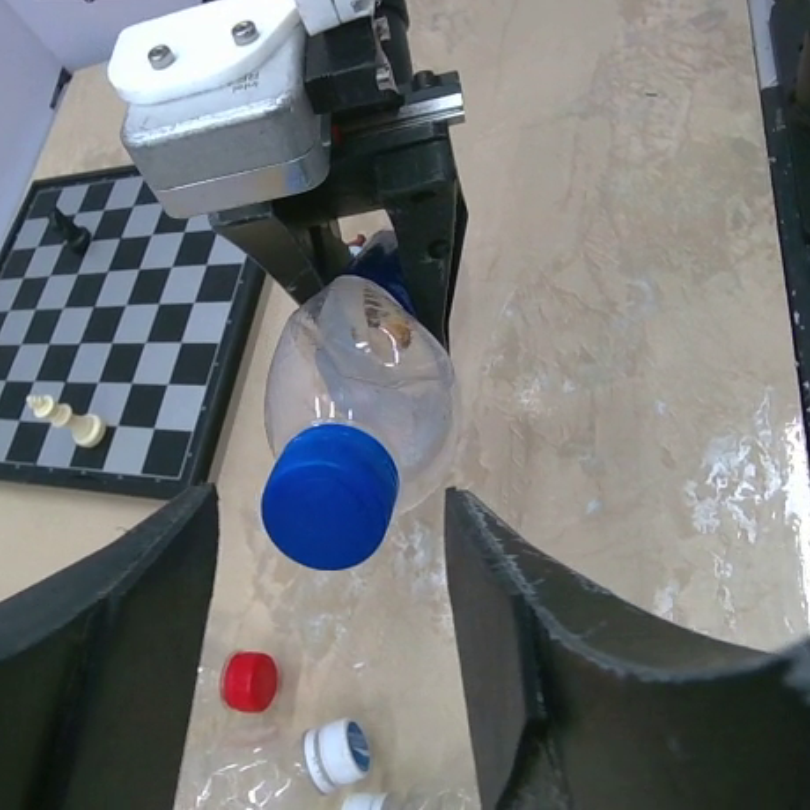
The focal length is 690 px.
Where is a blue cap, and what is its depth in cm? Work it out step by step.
Location: (330, 493)
Edge pixels: (307, 566), (352, 429)
Size in the image = sqrt((352 - 307)^2 + (566 - 429)^2) = 144 px
Physical size: about 3.4 cm
Depth = focal length * physical size / size in the image = 690 * 3.4 / 144 = 16.3 cm
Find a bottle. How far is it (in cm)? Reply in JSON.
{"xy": [361, 388], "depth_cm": 18.9}
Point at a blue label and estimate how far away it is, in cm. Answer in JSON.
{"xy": [358, 740], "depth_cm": 35.1}
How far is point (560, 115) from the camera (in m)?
0.51
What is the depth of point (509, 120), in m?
0.53
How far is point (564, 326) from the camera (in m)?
0.44
